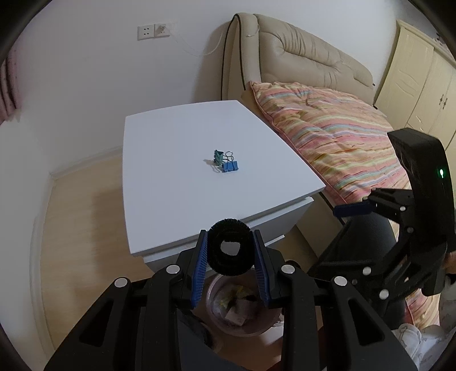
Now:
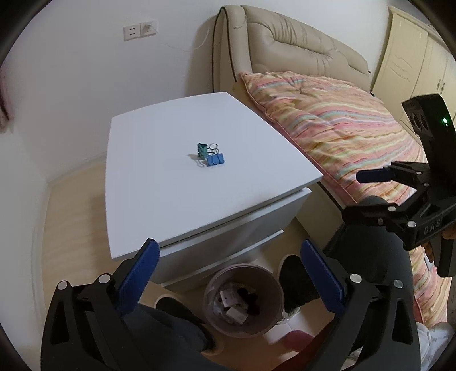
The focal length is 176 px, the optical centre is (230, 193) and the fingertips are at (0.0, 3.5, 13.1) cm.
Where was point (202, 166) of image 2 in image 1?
[217, 172]
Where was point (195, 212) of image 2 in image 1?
[211, 214]
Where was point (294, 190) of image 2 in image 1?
[298, 199]
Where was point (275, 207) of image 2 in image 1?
[280, 214]
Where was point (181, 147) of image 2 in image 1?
[197, 152]
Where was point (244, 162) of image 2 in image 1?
[255, 170]
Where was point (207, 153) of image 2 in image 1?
[223, 159]
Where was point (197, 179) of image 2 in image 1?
[213, 184]
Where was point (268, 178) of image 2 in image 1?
[277, 187]
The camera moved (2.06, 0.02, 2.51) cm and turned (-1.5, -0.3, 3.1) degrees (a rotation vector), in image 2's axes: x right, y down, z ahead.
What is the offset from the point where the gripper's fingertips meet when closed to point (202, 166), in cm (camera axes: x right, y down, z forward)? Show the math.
Match in image 1: (217, 172)
Lens distortion: small
Corrected for the turn = (217, 172) rotated by (1.5, 0.3, -3.1) degrees = (217, 168)
Shift in x = 217 - 202 = 15 px
Pixels from centre = 217 - 230 = -13 px
Depth = (focal length * move right - pixels from centre * move ahead) / shift = (176 * 2.06 - (-13) * 2.51) / 15 = (362.56 - (-32.63)) / 15 = 395.19 / 15 = 26.3 cm
Right of the camera = (x - centre x) * depth / focal length = (202 - 230) * 26.3 / 176 = -4.2 cm
Down from the camera = (y - centre y) * depth / focal length = (166 - 193) * 26.3 / 176 = -4.0 cm
Offset = (right, down, depth) - fingertips = (-4.2, -4.0, 26.3) - (0.0, 3.5, 13.1) = (-4.2, -7.5, 13.2) cm
Between the fingers? no
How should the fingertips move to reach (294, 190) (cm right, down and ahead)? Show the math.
Match in image 1: (298, 199)
Lens distortion: small
Corrected for the turn = (298, 199) rotated by (1.5, 0.3, -3.1) degrees = (299, 191)
Shift in x = 299 - 294 = 5 px, too small to triangulate
Depth ~ 26.3 cm
Right of the camera ~ 10.1 cm
Down from the camera ~ -0.4 cm
Offset = (right, down, depth) - fingertips = (10.1, -0.4, 26.3) - (0.0, 3.5, 13.1) = (10.1, -3.9, 13.2) cm
Between the fingers? no
